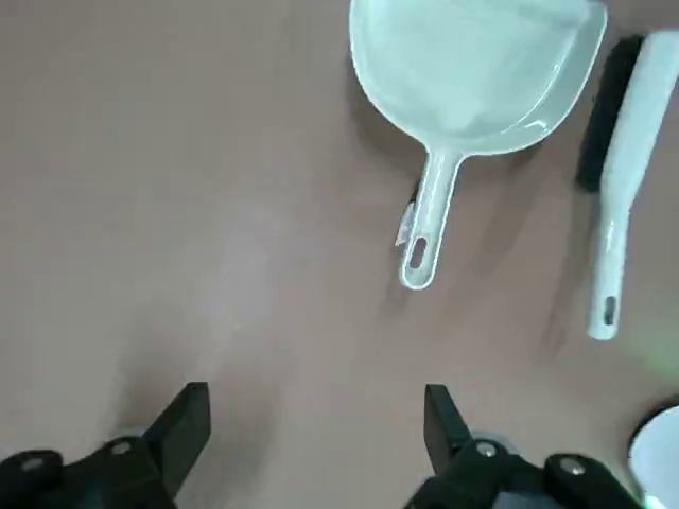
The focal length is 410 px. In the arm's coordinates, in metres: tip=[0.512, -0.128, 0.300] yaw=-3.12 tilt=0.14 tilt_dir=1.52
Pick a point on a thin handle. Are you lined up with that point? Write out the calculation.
Thin handle: at (432, 204)
Spot straight below the gripper: (341, 234)
Offset right in the image ≈ 0.084 m
Offset up in the image ≈ 0.042 m
Image right, in the arm's axes = (cos(yaw), sin(yaw)) = (cos(-3.12), sin(-3.12)) = (-1.000, -0.022)
Image up, in the arm's axes = (-sin(yaw), cos(yaw)) = (0.022, -1.000)
Move = offset right · image right + offset up · image up = 0.084 · (-1.000, -0.022) + 0.042 · (0.022, -1.000) = (-0.083, -0.044) m
Goal = tip + move = (0.512, -0.128) + (-0.083, -0.044) = (0.429, -0.172) m
Length of the move = √((-0.083)² + (-0.044)²) = 0.094 m
Lined up (within 0.02 m)? 0.094 ≥ 0.02, so no
